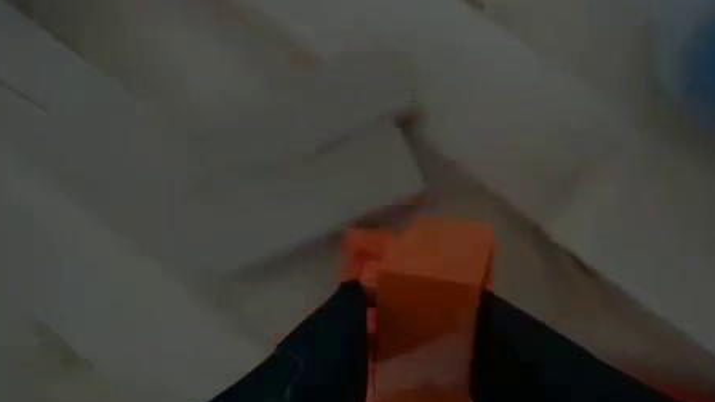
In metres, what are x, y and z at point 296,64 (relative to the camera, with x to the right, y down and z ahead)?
(-0.021, -0.047, 0.181)

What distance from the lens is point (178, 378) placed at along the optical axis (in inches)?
7.49

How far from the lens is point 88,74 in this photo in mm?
195

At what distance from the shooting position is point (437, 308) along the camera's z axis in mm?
93

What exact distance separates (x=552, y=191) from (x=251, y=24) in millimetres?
117

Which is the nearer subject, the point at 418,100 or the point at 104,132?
the point at 418,100

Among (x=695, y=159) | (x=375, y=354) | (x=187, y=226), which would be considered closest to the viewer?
(x=375, y=354)

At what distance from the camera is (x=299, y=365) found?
0.068 metres

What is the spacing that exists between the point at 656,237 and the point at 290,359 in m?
0.138

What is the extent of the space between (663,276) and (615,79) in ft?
0.211

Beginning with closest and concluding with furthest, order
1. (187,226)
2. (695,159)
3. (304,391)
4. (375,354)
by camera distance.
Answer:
(304,391) < (375,354) < (695,159) < (187,226)

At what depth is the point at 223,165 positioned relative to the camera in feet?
0.579

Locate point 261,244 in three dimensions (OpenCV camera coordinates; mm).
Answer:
(-31, 14, 169)

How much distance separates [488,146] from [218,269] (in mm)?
104

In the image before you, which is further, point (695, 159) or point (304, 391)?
point (695, 159)

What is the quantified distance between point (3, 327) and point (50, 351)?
0.072 ft

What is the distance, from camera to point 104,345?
195mm

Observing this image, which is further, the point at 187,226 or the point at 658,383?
the point at 187,226

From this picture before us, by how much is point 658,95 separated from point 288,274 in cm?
13.4

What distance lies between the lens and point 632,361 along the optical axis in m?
0.162

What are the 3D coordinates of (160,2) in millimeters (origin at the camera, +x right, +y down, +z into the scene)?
(-71, -71, 190)

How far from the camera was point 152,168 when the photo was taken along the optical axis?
191 mm

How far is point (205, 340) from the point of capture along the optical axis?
0.188 m
